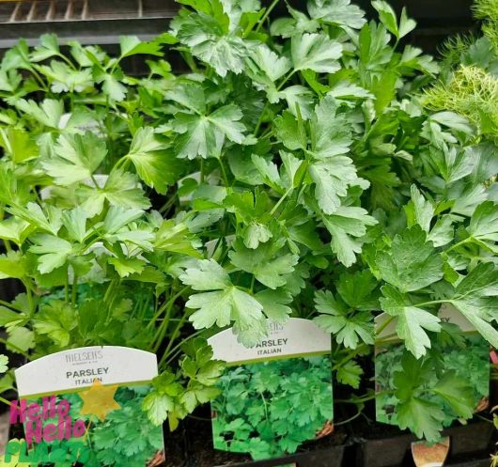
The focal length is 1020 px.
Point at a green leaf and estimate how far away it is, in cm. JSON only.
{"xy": [414, 403], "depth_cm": 61.2}
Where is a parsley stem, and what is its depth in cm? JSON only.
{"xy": [175, 334], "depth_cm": 63.2}
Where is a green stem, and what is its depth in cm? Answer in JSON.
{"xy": [166, 324], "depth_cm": 63.4}
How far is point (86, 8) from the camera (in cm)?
75.7
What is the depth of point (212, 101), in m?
0.625
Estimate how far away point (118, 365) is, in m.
0.597
